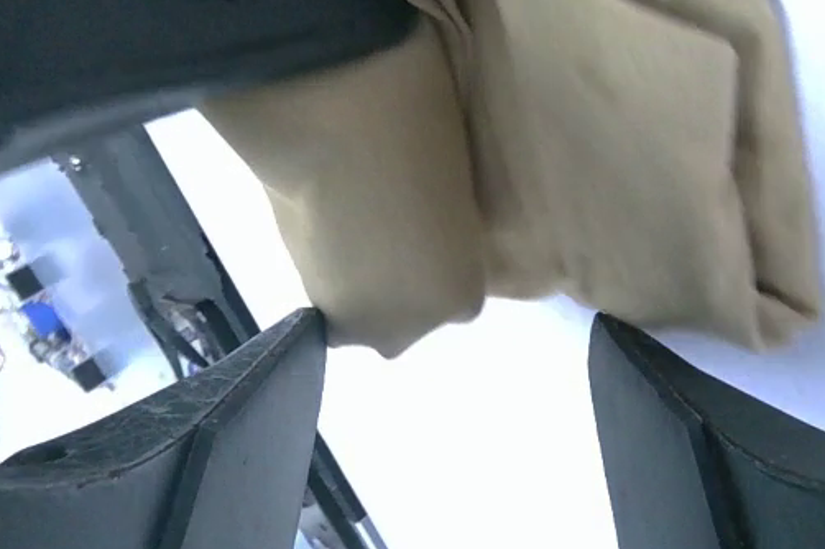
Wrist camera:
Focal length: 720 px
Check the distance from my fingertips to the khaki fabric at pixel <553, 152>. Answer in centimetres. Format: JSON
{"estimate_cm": 5}

